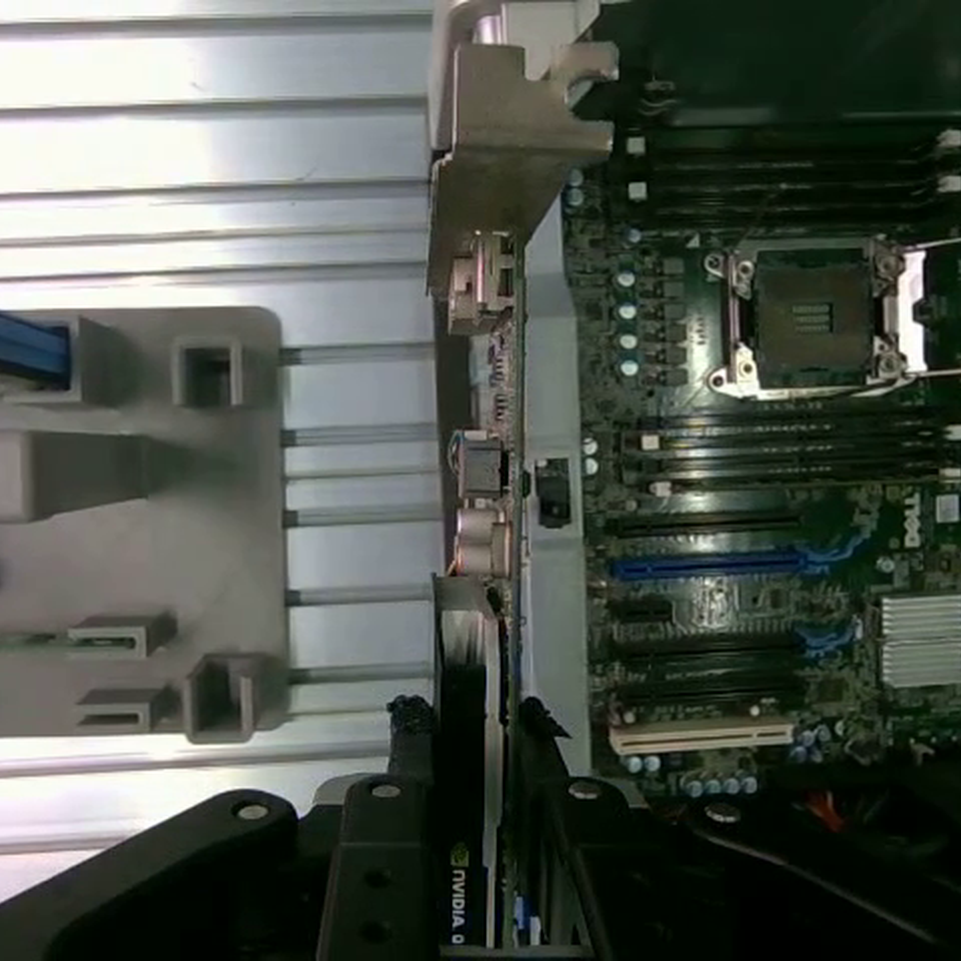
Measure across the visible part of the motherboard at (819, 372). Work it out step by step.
Real size: about 30.5 cm
Edges: (819, 127), (819, 763)
Size in the image = 763 - 127 = 636 px
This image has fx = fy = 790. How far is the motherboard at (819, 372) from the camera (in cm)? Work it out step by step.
Depth = focal length * real size / size in the image = 790 * 30.5 / 636 = 37.9 cm
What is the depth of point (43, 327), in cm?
32.2
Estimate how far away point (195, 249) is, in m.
0.38
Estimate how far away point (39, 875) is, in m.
0.39
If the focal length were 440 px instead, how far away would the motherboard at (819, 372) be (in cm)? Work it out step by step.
Depth = focal length * real size / size in the image = 440 * 30.5 / 636 = 21.1 cm
